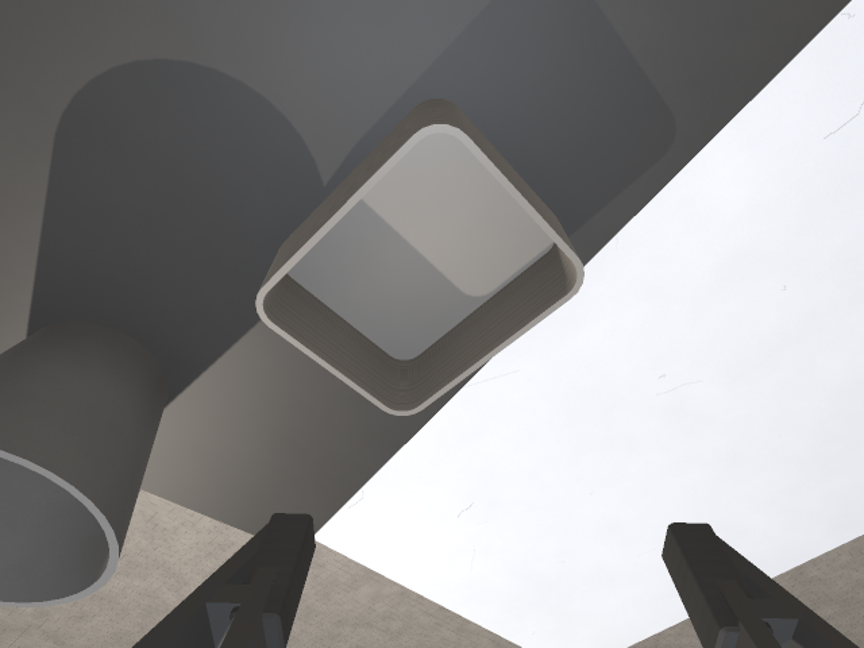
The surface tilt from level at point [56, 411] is 81 degrees.
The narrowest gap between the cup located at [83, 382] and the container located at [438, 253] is 7 centimeters.
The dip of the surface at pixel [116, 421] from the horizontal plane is 81 degrees.
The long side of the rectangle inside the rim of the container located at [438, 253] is 9 centimeters.
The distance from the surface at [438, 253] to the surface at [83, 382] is 13 centimeters.
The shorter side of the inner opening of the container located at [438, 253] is 7 centimeters.
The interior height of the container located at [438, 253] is 3 centimeters.
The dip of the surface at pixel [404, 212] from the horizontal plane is 0 degrees.
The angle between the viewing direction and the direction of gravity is 33 degrees.
